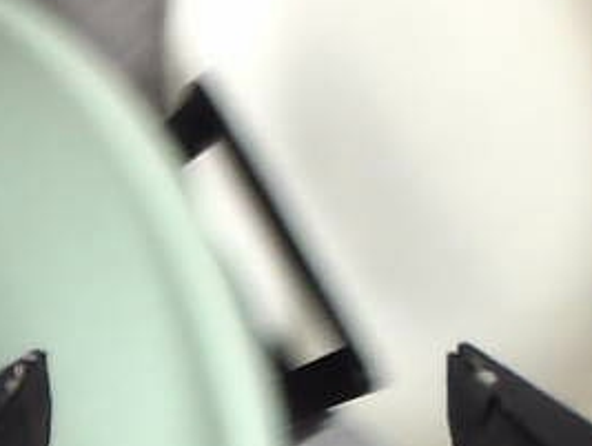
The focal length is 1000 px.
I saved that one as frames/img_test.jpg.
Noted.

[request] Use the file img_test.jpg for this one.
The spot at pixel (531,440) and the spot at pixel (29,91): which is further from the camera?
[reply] the spot at pixel (29,91)
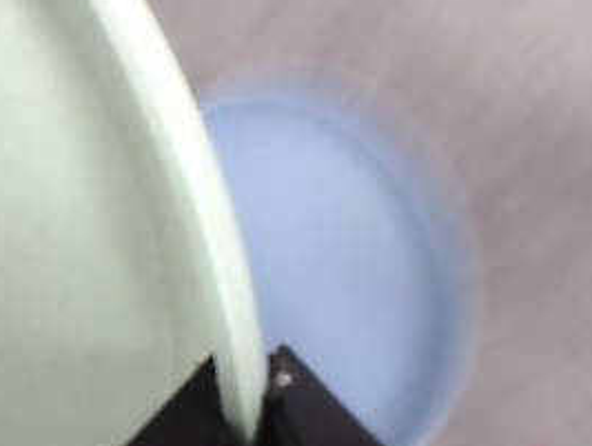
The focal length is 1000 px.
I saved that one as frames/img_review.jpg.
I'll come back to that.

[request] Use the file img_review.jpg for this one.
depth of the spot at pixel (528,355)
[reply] approximately 62.2cm
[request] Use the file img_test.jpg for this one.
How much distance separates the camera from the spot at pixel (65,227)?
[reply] approximately 24.0cm
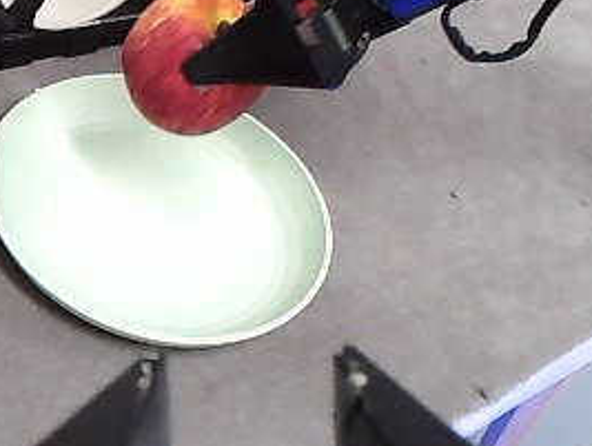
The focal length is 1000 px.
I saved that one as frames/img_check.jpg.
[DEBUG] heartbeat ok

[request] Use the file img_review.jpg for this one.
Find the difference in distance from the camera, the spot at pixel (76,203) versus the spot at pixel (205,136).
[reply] approximately 3.5cm
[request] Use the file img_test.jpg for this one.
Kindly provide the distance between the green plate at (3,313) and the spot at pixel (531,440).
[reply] approximately 19.4cm
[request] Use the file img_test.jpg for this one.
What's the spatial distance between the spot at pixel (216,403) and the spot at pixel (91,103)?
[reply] approximately 6.1cm
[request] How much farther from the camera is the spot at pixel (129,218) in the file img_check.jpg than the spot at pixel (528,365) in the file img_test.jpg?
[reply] 27.3cm
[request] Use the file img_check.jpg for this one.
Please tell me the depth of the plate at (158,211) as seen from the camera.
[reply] approximately 57.2cm
